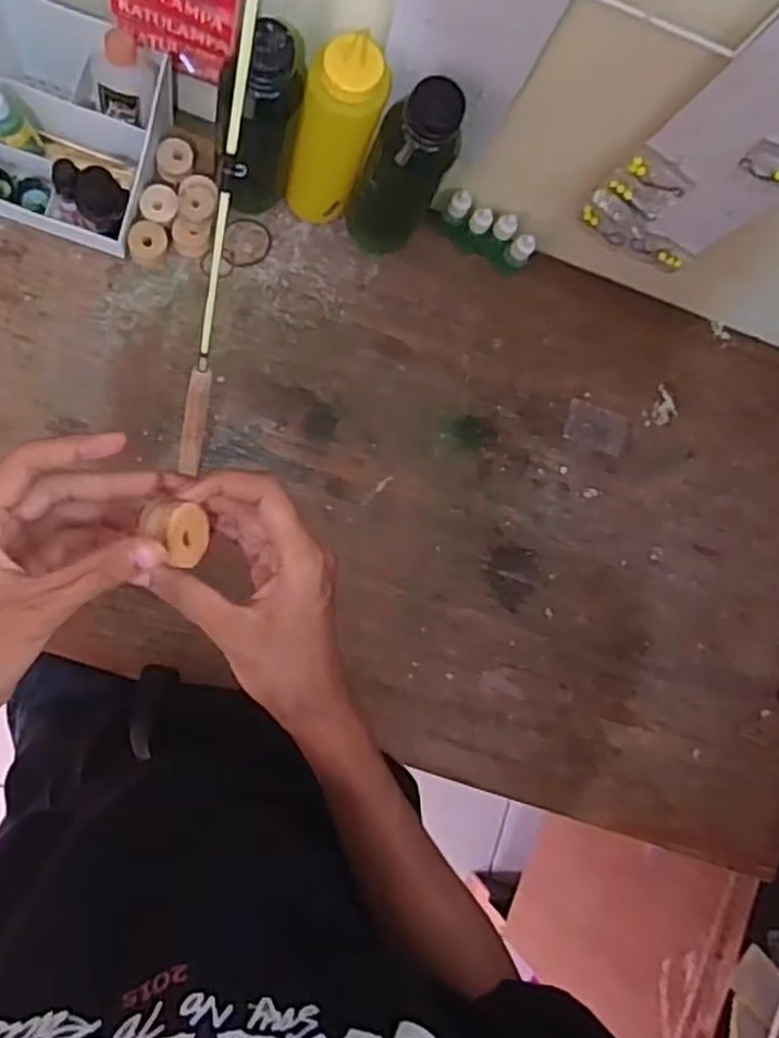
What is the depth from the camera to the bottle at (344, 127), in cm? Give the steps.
Opposite edges: (360, 30), (317, 224)
Real size across the line of sight ≈ 16.0 cm
Size in pixels = sqrt((360 - 317)^2 + (224 - 30)^2) = 199 px
Focal length ≈ 780 px
Depth = focal length * real size / size in pixels = 780 * 16.0 / 199 = 62.7 cm
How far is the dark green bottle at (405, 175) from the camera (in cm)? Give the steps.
Opposite edges: (447, 77), (370, 251)
Real size across the line of sight ≈ 15.4 cm
Size in pixels = sqrt((447 - 370)^2 + (251 - 77)^2) = 190 px
Depth = focal length * real size / size in pixels = 780 * 15.4 / 190 = 63.2 cm
